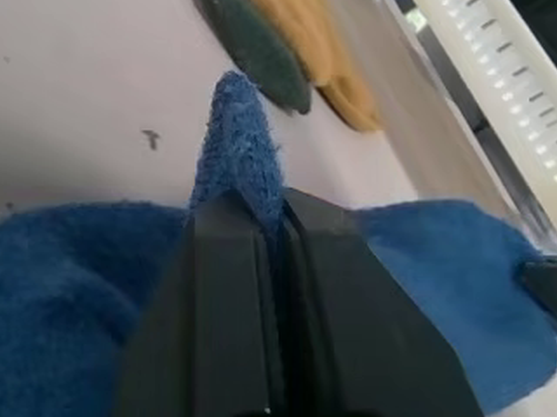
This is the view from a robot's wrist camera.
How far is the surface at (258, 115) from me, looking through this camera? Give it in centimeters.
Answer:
9.8 cm
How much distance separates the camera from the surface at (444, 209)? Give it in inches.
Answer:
8.2 in
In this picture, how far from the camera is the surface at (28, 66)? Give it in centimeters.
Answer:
16.3 cm
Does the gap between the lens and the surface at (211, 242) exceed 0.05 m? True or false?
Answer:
true
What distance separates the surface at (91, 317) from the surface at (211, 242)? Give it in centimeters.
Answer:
4.9 cm
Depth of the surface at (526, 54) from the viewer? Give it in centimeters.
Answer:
41.8 cm
